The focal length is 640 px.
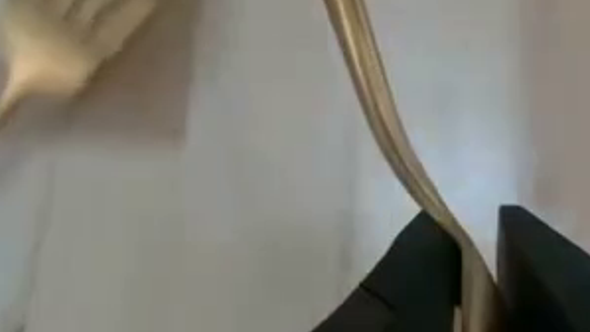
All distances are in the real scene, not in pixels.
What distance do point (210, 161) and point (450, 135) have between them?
0.063 meters

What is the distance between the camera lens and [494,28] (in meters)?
0.173

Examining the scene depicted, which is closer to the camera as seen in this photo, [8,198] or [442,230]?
[442,230]

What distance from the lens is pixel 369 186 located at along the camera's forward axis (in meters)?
0.169

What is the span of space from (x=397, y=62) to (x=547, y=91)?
4.4 cm

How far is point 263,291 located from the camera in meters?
0.166

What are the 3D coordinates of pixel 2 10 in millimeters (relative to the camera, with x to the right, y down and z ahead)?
(-71, -39, 172)

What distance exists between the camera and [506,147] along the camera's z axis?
170mm

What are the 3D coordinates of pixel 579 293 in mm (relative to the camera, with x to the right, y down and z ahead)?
(32, 15, 70)

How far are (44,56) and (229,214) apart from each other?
0.195ft

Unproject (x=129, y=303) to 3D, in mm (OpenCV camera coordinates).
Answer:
(-38, 32, 166)

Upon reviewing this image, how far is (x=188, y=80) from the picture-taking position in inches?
6.74

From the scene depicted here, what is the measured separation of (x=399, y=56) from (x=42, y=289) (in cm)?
10.5

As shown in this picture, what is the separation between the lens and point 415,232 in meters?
0.093

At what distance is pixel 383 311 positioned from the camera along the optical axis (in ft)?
0.229

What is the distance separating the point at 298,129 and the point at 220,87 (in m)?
0.023

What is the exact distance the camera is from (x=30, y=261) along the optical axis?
6.58 inches

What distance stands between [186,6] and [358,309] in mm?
122

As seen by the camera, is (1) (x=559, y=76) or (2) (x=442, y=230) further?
(1) (x=559, y=76)

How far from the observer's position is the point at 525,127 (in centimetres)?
17.1

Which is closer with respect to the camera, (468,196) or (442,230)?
(442,230)
